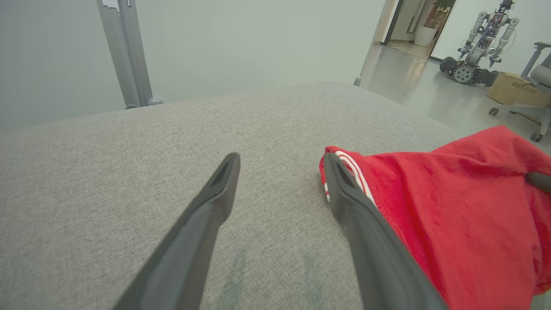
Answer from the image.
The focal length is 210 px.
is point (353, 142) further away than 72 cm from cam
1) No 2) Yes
1
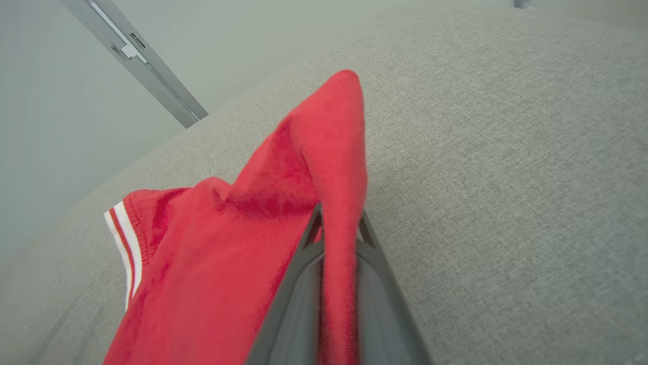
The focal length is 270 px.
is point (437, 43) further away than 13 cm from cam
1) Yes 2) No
1
